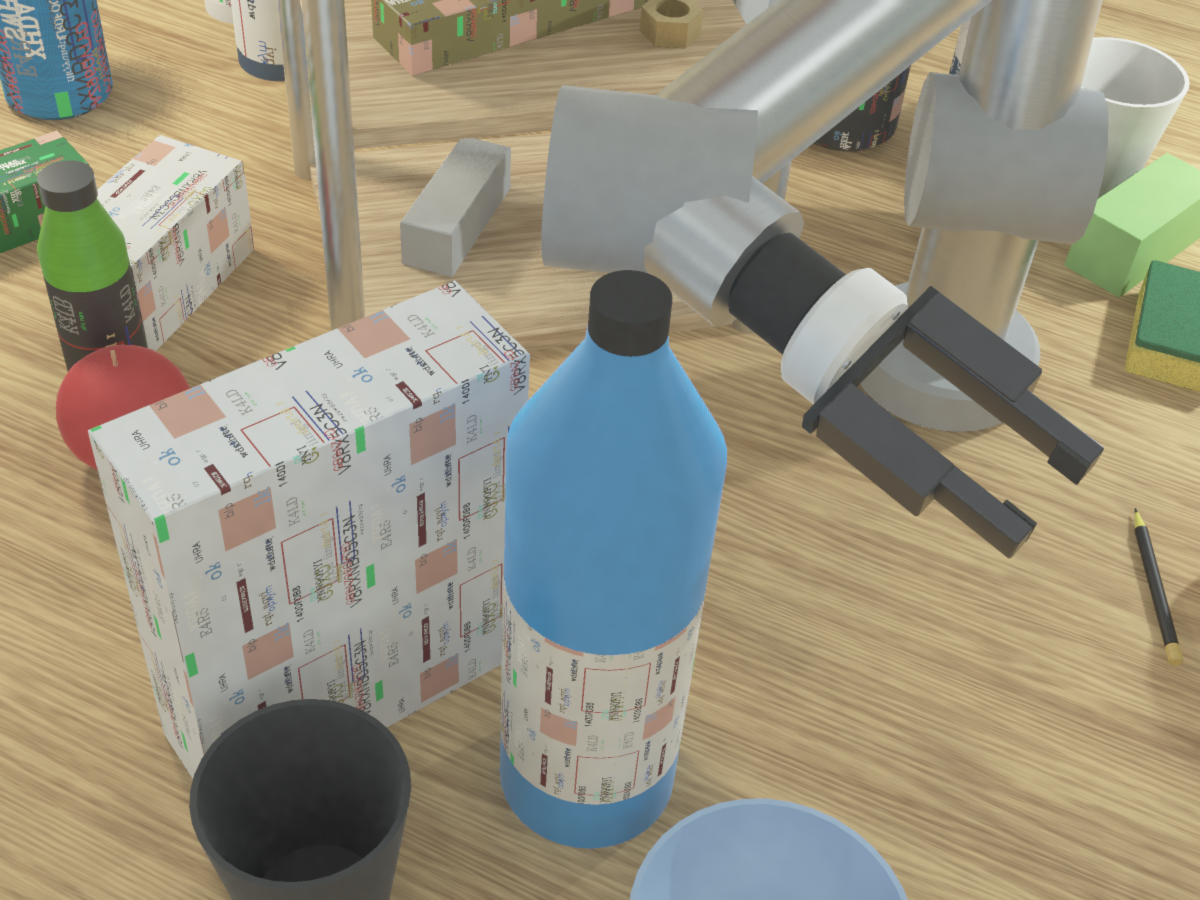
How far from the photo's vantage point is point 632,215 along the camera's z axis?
0.721 metres

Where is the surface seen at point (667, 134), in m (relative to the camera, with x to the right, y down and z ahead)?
(0.031, -0.146, 0.719)

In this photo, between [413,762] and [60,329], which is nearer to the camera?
[413,762]

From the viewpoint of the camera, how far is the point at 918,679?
2.739ft

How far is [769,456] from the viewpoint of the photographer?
0.947 metres

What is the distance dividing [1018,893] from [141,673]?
455mm

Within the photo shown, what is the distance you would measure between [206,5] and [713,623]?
72.2cm

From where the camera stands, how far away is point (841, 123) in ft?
3.791

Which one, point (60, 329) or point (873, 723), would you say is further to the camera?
point (60, 329)

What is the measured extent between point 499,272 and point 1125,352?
0.421m

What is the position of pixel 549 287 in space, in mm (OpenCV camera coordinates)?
(-33, -108, 1027)

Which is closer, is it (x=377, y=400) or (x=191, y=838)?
(x=377, y=400)

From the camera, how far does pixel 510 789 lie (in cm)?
75.5

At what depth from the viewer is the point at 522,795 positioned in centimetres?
74.4

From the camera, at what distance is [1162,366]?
39.57 inches

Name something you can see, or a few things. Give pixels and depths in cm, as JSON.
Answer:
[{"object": "box", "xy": [322, 520], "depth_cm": 65.9}, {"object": "pen", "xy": [1157, 592], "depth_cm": 87.8}]

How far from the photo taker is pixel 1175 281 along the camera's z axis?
1.043 m

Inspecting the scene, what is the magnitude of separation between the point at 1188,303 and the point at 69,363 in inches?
28.12
